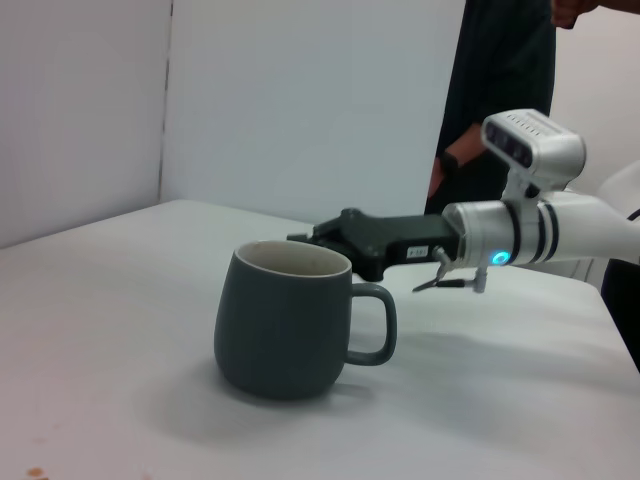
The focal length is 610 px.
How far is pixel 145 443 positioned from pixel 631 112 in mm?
1985

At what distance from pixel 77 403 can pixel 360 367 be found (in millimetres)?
200

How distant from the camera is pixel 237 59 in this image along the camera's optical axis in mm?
845

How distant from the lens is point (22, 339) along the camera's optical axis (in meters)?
0.438

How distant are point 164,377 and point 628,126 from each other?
6.320 ft

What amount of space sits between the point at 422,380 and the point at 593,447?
11.9 centimetres

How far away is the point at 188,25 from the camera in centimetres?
84.4

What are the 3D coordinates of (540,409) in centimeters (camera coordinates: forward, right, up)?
(43.8, 16.2, -11.9)

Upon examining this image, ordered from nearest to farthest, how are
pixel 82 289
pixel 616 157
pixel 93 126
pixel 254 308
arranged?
pixel 254 308 → pixel 82 289 → pixel 93 126 → pixel 616 157

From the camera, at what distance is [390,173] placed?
845 mm

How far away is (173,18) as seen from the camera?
84.3 cm

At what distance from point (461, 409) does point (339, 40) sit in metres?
0.549

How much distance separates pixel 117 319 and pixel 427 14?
54.3 cm

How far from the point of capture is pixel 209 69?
2.811 ft

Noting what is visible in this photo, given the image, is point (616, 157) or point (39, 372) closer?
point (39, 372)

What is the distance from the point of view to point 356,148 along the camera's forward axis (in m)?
0.845

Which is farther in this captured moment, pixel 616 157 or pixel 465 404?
pixel 616 157

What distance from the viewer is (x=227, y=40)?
33.06 inches

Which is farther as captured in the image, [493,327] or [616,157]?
[616,157]

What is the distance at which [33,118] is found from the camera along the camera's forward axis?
0.623m

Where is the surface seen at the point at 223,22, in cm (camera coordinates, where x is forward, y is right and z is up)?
(83.3, -12.2, 30.0)

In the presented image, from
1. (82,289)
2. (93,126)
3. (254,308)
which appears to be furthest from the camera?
(93,126)

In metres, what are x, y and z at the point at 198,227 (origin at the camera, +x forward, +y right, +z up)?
(0.801, -0.151, 0.020)
